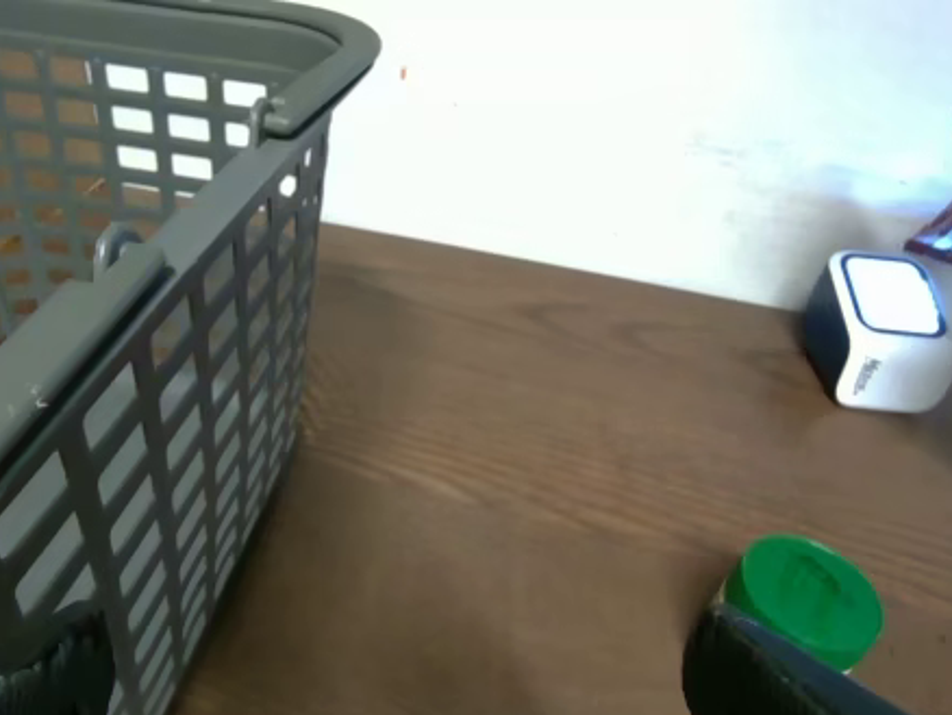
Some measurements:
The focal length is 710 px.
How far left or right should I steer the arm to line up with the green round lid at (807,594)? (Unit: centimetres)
20.3cm right

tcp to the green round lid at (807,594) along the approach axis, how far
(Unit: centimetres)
19.4cm

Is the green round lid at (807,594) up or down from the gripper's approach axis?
down

